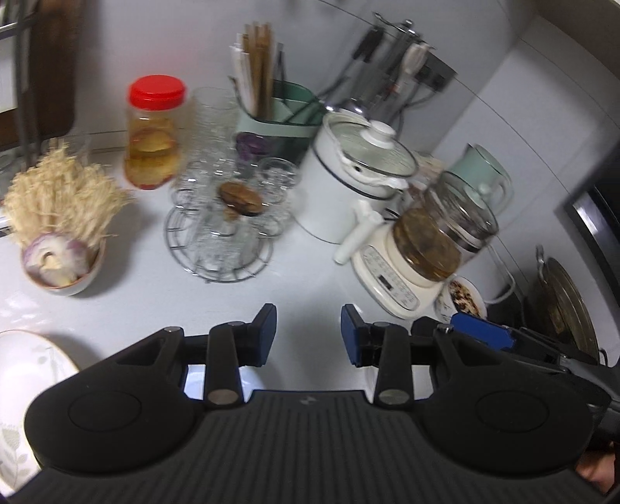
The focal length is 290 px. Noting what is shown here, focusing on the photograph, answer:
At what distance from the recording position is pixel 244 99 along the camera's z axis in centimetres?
41.0

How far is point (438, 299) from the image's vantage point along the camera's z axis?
1.752 feet

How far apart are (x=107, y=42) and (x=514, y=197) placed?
1.145 metres

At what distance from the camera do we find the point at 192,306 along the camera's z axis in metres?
0.354

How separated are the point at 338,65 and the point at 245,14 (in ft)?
0.783

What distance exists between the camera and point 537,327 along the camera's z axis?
487 millimetres

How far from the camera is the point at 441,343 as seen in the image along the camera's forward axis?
0.085 m

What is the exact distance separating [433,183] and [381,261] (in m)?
0.166

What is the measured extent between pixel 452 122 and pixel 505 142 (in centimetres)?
21.6

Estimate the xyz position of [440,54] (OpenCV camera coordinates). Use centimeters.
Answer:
(35.0, -50.7, 60.3)

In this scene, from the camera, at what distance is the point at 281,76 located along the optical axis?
449mm

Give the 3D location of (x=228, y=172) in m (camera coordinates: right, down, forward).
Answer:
(-0.103, -0.090, 0.350)

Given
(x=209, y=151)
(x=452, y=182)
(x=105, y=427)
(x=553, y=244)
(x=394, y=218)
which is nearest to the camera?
(x=105, y=427)

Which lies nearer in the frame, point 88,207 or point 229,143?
point 88,207

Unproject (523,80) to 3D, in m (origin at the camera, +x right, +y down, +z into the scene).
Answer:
(0.724, -0.552, 0.666)

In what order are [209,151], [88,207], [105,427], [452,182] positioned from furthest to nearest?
[452,182]
[209,151]
[88,207]
[105,427]

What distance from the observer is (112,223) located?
36.4cm

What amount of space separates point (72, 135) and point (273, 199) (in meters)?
0.346

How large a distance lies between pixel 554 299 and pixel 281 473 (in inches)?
27.05

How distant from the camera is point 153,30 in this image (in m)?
0.301

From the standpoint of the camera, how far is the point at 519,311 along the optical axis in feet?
1.923

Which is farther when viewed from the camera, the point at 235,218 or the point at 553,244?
the point at 553,244
